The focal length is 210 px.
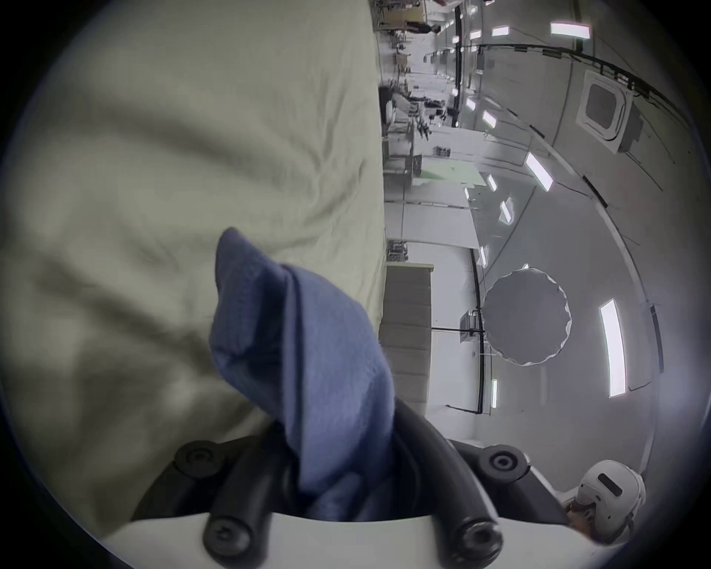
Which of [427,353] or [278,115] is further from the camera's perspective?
[427,353]

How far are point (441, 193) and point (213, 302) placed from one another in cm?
428.2

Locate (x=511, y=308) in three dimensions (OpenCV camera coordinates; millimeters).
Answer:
(1311, 189, 1451)

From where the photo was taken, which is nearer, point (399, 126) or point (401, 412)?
point (401, 412)

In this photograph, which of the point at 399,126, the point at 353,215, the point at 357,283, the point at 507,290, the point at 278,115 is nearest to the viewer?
the point at 278,115

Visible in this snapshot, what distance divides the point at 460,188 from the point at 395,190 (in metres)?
1.374

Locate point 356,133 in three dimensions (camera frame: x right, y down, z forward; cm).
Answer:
(0.1, -28.6, 33.0)

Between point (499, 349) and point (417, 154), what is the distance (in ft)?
11.395

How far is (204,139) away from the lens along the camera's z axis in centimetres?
6.6

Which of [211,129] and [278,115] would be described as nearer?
[211,129]

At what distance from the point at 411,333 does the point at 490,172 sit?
6.230 m

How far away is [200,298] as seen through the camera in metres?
0.085

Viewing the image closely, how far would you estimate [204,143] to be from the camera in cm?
6.7

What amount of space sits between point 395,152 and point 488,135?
2.847 metres

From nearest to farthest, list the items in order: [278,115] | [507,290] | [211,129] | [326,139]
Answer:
1. [211,129]
2. [278,115]
3. [326,139]
4. [507,290]

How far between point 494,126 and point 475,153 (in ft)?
4.507

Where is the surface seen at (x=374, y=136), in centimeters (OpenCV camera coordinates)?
(6.2, -47.8, 56.7)

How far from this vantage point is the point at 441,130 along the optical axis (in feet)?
13.920

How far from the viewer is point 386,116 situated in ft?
9.271

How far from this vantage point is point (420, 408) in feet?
3.442

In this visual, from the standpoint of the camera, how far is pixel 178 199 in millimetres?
63

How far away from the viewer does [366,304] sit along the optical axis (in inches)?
26.93

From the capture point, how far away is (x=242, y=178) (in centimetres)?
9.9
